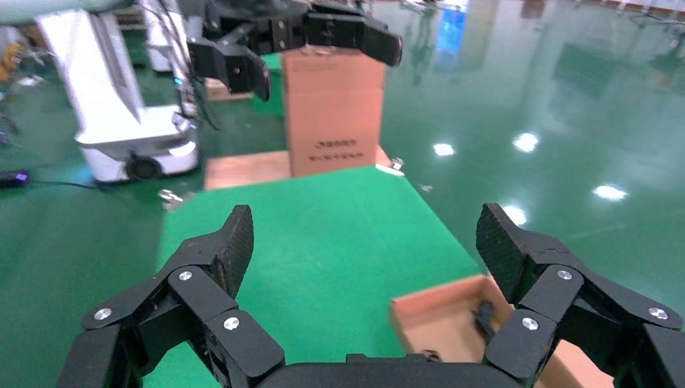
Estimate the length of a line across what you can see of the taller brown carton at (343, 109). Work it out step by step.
Physical size ≈ 37.6 cm
Endpoints: (285, 113), (381, 107)
Size in the image = √((381 − 285)² + (113 − 107)²) = 96 px
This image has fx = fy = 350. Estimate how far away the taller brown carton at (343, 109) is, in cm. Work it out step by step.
Distance from the camera = focal length × physical size ÷ size in the image = 350 × 37.6 ÷ 96 = 137.1 cm
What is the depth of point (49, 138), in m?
2.38
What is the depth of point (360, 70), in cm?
128.5
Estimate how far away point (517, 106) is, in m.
2.63
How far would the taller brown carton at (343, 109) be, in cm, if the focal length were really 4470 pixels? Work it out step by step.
Distance from the camera = focal length × physical size ÷ size in the image = 4470 × 37.6 ÷ 96 = 1750.8 cm
